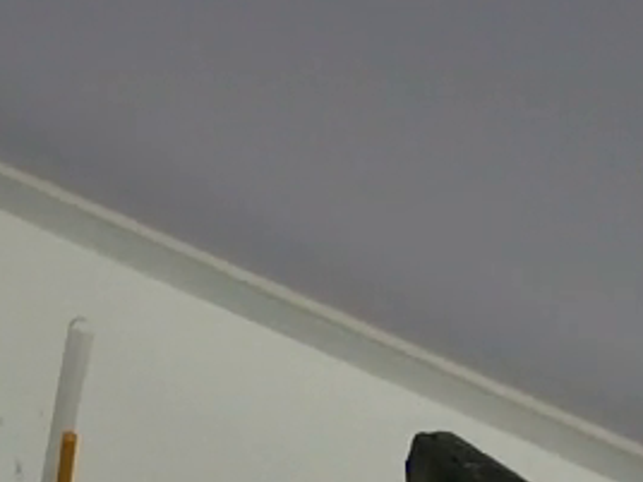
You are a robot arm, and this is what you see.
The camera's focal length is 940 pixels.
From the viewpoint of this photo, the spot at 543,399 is 599 millimeters away.
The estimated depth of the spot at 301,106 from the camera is 470 millimeters.
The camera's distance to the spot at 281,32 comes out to 440 millimeters.
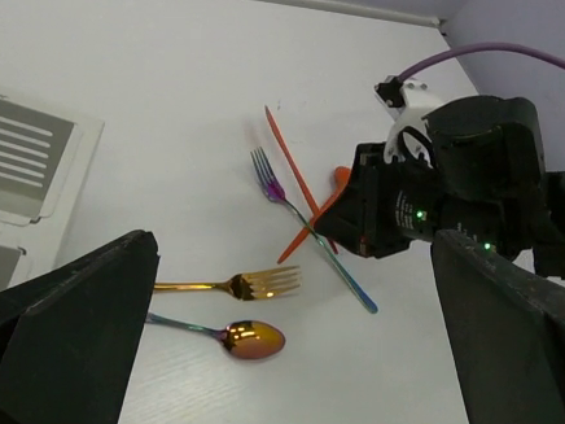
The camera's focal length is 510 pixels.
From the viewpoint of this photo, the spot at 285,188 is 557 millimeters away.
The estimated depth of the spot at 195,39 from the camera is 610 millimeters.
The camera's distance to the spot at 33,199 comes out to 398 millimeters.
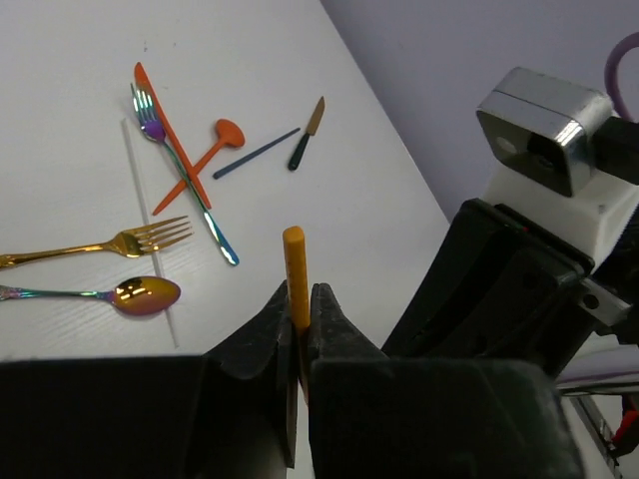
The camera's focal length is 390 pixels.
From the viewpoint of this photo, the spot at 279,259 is 460 millimeters away.
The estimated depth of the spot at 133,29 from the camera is 446 millimeters.
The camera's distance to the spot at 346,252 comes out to 543 millimeters.
